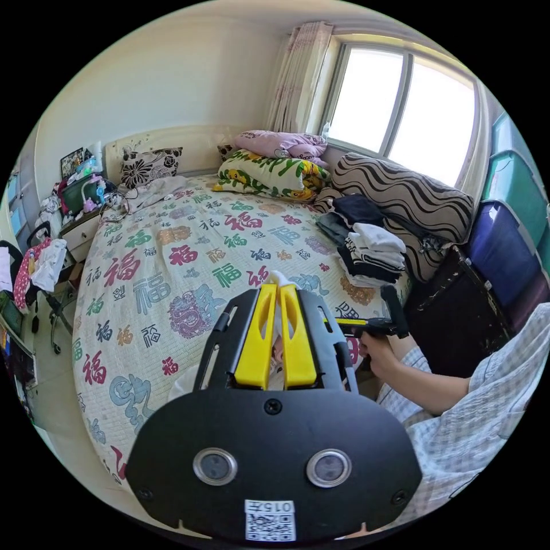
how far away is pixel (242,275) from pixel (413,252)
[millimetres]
1464 millimetres
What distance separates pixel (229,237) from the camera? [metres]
1.078 metres
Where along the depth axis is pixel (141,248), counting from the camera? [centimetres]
88.3 centimetres
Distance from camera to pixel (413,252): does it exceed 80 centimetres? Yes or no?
Yes
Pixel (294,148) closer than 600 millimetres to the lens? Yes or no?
No
